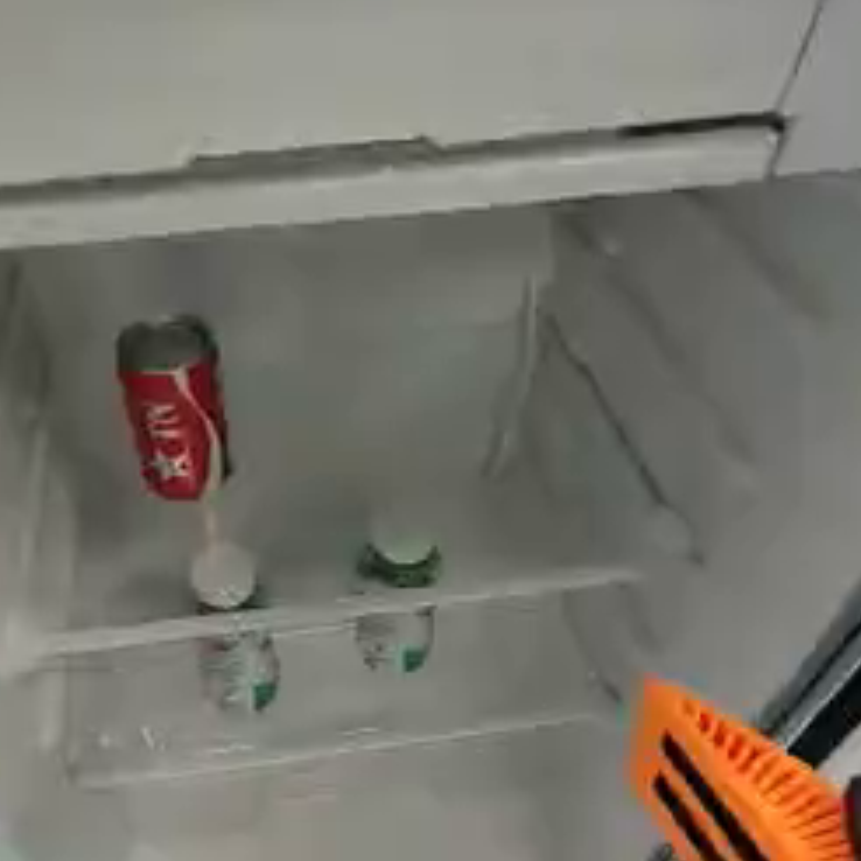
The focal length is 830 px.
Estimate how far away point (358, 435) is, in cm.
71.3
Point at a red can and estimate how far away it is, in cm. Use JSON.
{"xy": [166, 362], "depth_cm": 46.4}
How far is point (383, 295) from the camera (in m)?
0.627
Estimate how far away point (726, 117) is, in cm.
29.0
